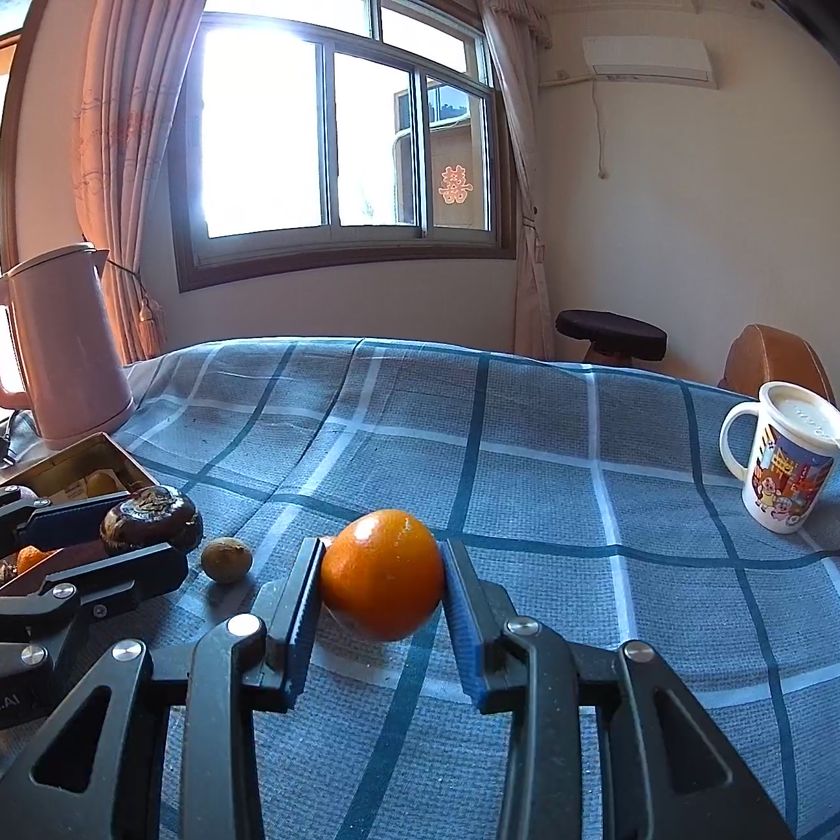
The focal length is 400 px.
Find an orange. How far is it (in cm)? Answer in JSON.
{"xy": [383, 565], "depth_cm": 9.8}
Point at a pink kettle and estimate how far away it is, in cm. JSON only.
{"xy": [77, 390], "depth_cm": 35.4}
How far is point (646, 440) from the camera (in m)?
0.288
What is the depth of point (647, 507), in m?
0.242
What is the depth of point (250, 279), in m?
1.154
